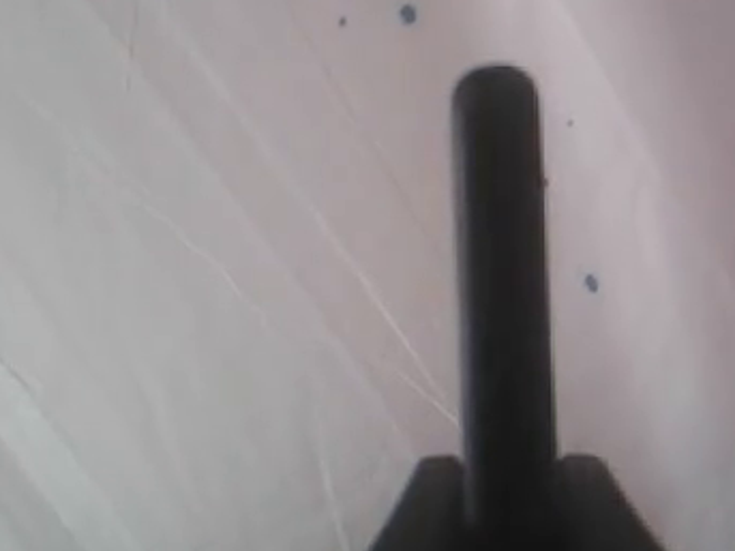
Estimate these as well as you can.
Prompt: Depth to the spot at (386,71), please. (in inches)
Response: Estimated at 24.4 inches.

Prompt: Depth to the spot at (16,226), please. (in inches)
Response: Estimated at 31.7 inches.

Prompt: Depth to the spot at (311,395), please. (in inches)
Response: Estimated at 29.3 inches.

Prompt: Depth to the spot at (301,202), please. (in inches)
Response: Estimated at 27.0 inches.

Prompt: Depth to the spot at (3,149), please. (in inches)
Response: Estimated at 30.7 inches.

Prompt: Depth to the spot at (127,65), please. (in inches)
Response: Estimated at 27.7 inches.

